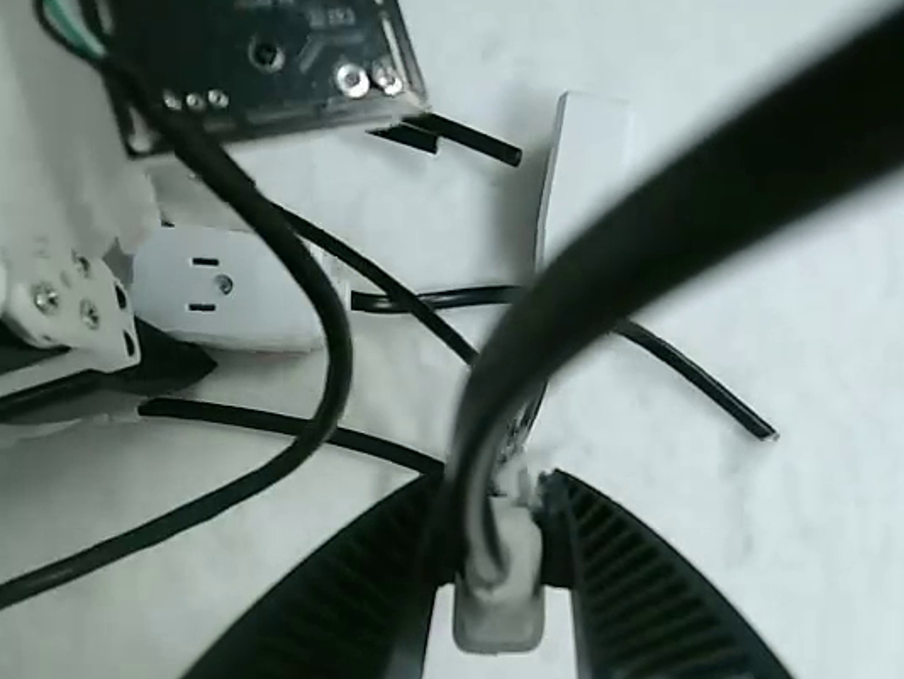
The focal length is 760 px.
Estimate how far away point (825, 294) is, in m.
0.226
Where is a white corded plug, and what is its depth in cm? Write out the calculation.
Location: (209, 286)
Edge pixels: (223, 346), (236, 234)
Apparent span = sqrt((236 - 223)**2 + (346 - 234)**2) = 113 px
Physical span ~ 3.0 cm
Depth = focal length * physical span / apparent span = 760 * 3.0 / 113 = 20.2 cm
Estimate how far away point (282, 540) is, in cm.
21.1
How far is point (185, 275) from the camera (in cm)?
19.8
